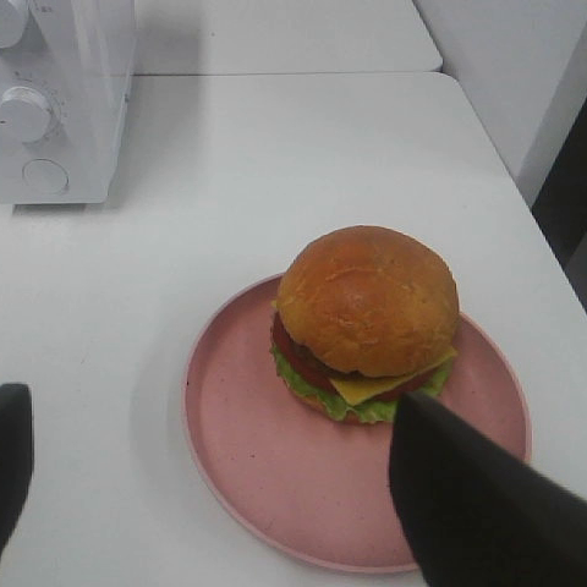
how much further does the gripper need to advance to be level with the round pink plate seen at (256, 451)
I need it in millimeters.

I'd say 202mm.

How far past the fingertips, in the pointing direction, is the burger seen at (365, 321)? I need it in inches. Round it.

8in from the fingertips.

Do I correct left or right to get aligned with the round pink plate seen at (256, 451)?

Pretty sure it's right.

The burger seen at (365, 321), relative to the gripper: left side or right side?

Going by the photo, right.

